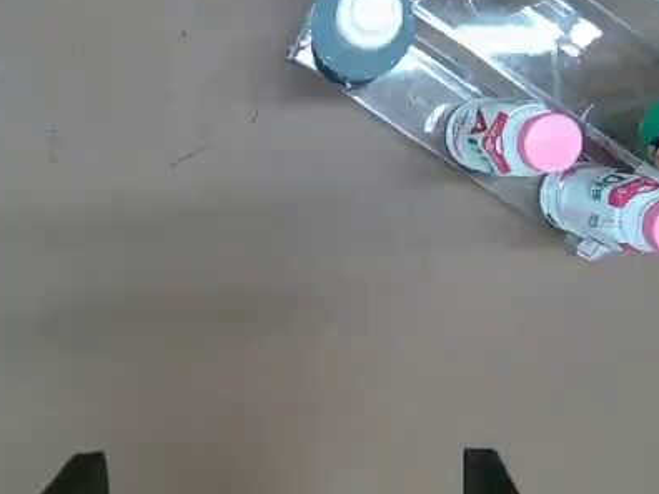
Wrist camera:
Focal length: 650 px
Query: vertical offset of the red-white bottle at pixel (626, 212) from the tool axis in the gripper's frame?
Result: Up: 3 cm.
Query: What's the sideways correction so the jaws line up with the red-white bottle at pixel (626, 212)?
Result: Right: 23 cm.
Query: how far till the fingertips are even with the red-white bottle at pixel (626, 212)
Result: 32 cm.
